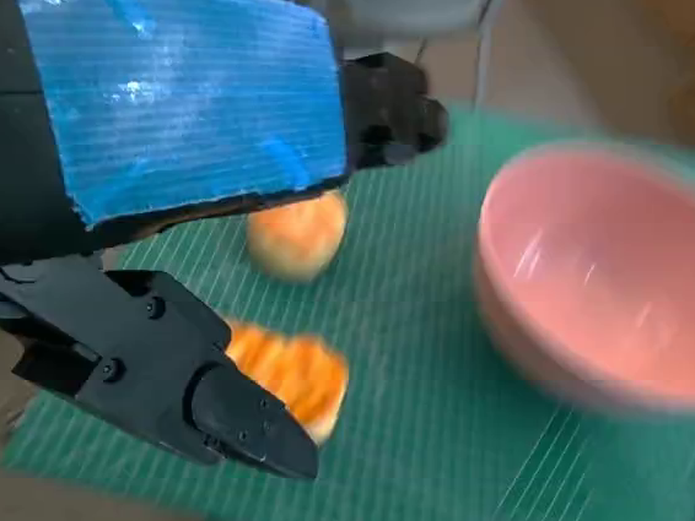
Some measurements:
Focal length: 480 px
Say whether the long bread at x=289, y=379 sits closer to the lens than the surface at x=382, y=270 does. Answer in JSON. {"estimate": true}
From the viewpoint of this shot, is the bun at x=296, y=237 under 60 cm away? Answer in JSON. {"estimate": true}
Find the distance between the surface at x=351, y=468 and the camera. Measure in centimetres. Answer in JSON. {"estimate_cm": 29.5}
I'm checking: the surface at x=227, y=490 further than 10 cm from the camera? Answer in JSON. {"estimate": true}
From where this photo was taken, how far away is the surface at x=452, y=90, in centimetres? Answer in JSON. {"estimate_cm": 163.8}
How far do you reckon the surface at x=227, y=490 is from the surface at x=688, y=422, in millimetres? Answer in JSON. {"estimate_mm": 317}
